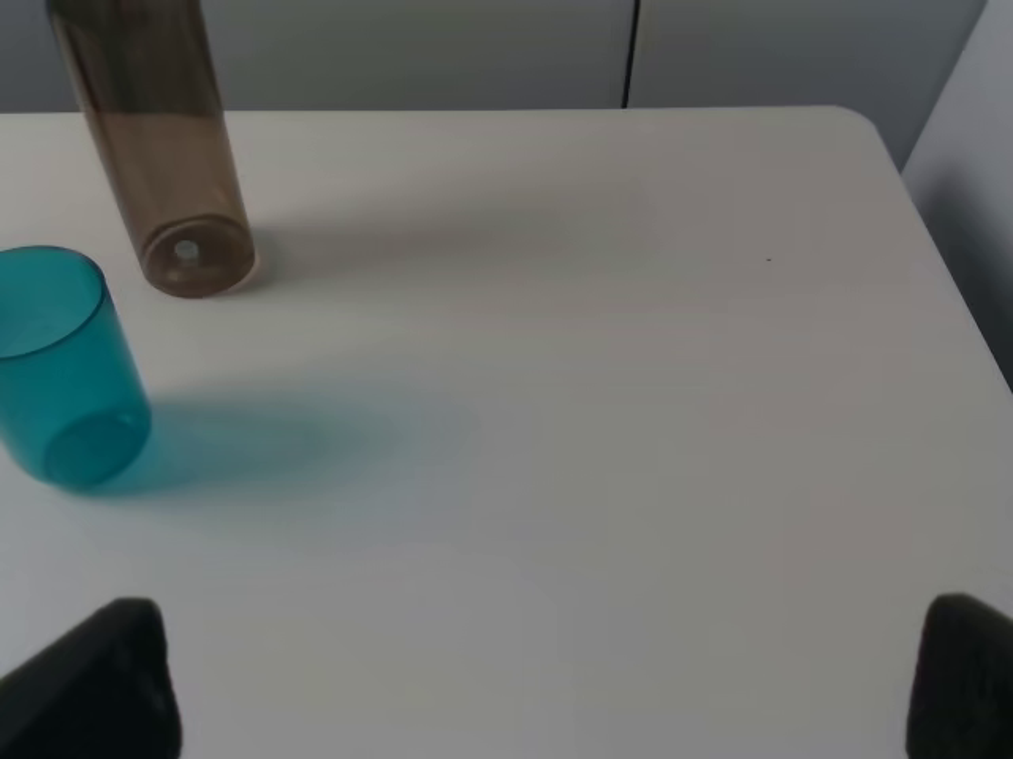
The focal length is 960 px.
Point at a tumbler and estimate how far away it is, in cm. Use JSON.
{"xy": [62, 369], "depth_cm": 38.8}
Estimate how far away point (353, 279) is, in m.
0.534
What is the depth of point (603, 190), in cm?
59.3
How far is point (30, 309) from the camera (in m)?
0.427
